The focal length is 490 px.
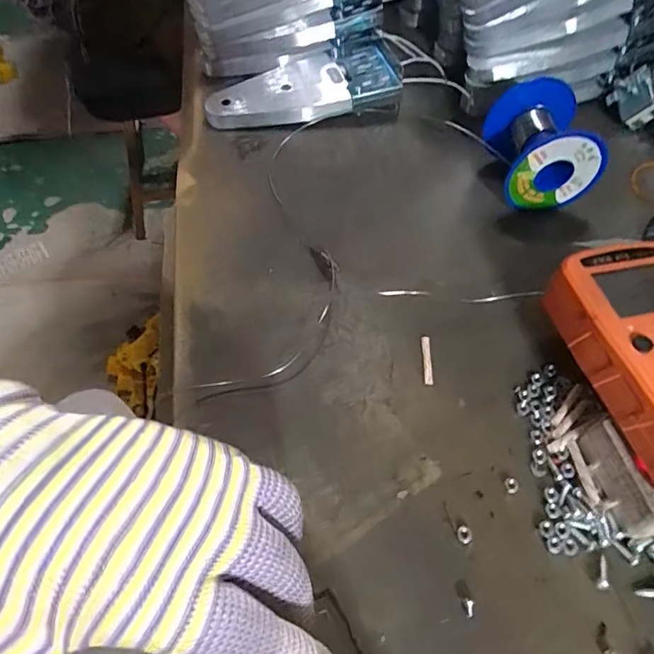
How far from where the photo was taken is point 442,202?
14.91 inches

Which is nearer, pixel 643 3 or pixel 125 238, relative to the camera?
pixel 643 3

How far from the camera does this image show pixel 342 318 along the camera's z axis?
11.61 inches

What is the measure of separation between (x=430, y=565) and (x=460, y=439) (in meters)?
0.067

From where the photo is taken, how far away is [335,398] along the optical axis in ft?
0.907

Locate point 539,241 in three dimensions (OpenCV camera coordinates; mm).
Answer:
(146, -58, 338)

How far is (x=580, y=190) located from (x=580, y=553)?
0.237 m

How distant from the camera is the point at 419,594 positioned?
225 millimetres

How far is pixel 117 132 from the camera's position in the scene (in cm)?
155.2

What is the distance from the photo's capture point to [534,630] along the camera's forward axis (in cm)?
21.7

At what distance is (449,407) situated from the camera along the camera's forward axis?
0.909 feet

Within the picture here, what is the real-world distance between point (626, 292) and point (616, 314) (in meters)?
0.017

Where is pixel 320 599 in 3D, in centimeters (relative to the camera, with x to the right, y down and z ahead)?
(-0.3, 12.2, 22.2)

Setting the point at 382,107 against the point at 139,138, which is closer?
the point at 382,107

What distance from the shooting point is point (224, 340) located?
29.5 cm

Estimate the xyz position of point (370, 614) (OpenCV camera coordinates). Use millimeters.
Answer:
(19, 128, 221)

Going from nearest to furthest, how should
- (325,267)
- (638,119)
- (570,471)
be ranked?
(570,471) → (325,267) → (638,119)

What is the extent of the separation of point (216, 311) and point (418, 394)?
0.436 feet

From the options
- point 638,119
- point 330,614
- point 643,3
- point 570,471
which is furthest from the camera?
point 638,119

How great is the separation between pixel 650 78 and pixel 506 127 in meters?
0.133

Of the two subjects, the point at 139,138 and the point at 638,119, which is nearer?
the point at 638,119

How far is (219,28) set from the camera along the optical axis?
42.2cm

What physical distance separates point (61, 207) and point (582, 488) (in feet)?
5.024
